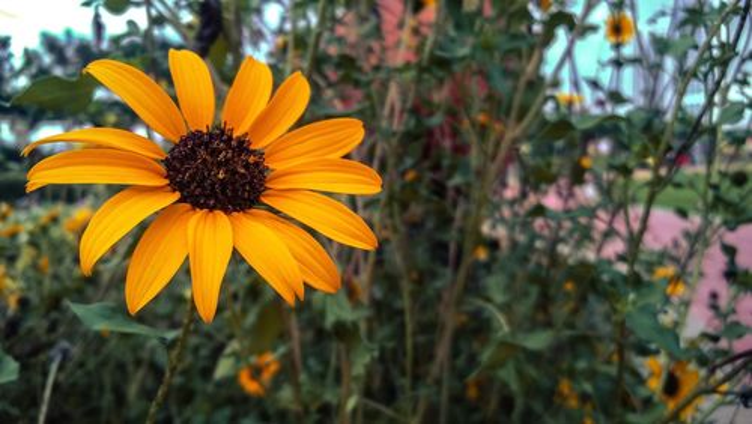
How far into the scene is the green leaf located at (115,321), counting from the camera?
roughly 186 millimeters
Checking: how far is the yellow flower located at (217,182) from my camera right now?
roughly 187 millimeters
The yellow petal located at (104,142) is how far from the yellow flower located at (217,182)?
roughly 30 millimeters
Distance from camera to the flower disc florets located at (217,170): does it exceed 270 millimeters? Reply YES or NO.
NO
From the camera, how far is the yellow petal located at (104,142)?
roughly 164 millimeters
